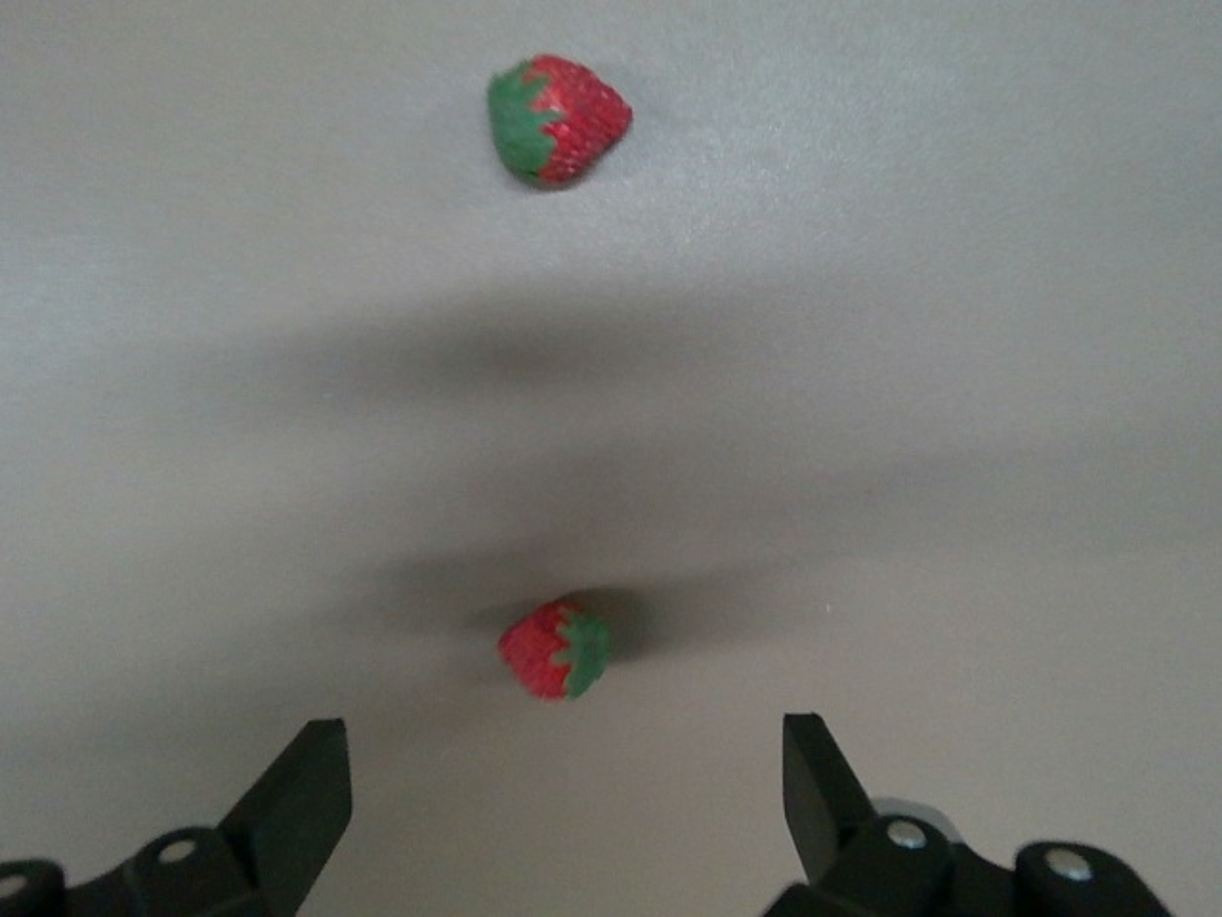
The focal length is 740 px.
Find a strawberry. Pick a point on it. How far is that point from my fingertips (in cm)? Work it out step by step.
Where the fingertips would meet: pixel (567, 730), depth: about 16.4 cm
Strawberry: pixel (558, 115), depth: about 19.6 cm
Ahead = object depth - fingertip depth = 19.6 - 16.4 = 3.2 cm
Right of the fingertips: about -0.4 cm
Down from the fingertips: about -15.2 cm
Total distance = sqrt(ahead^2 + right^2 + down^2) = sqrt(3.2^2 + (-0.4)^2 + (-15.2)^2) = 15.5 cm
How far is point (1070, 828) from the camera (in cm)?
27.9
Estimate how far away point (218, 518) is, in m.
0.248
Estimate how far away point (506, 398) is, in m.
0.236
